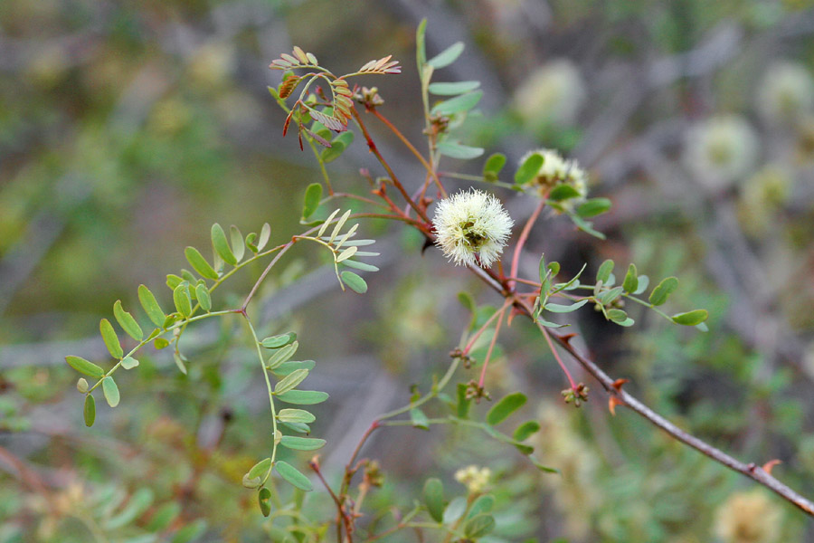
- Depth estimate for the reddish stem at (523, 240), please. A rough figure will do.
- 7 in
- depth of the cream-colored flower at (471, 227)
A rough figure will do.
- 6 in
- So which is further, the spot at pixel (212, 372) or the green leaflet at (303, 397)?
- The spot at pixel (212, 372)
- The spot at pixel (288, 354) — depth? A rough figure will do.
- 6 in
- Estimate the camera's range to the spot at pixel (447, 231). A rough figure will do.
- 6 in
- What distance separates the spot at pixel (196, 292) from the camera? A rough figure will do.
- 6 in
